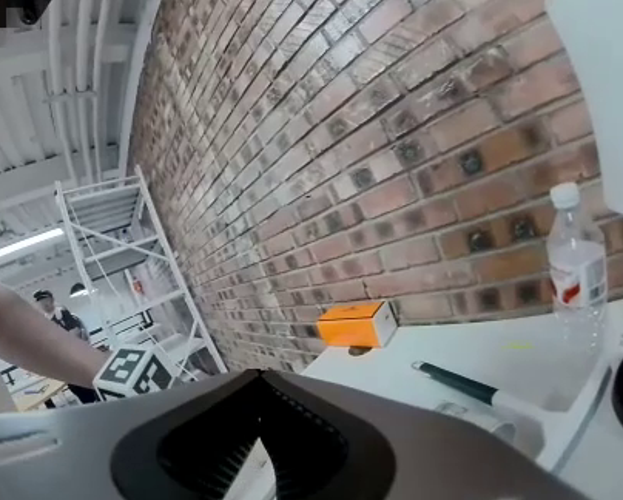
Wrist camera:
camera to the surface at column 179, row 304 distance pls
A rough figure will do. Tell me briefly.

I'd say 67 inches.

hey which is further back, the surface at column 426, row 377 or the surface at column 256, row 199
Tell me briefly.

It would be the surface at column 256, row 199.

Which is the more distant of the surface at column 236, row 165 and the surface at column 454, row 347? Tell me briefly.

The farther one is the surface at column 236, row 165.

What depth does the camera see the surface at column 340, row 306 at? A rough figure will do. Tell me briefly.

It's roughly 24 inches from the lens.

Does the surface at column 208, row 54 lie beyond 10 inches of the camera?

yes

